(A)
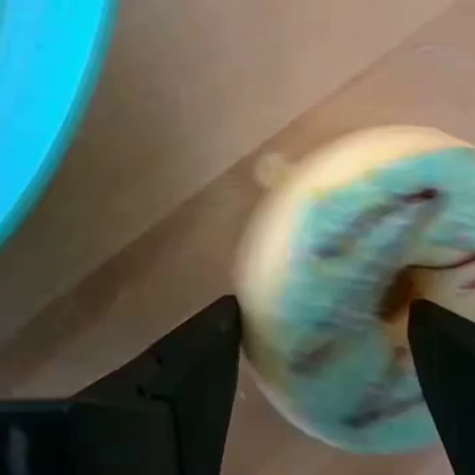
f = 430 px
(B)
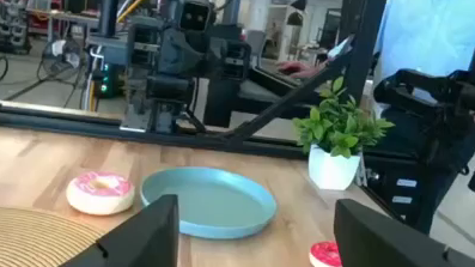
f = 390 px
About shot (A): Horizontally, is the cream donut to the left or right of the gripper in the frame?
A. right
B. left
A
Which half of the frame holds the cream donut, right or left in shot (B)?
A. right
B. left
B
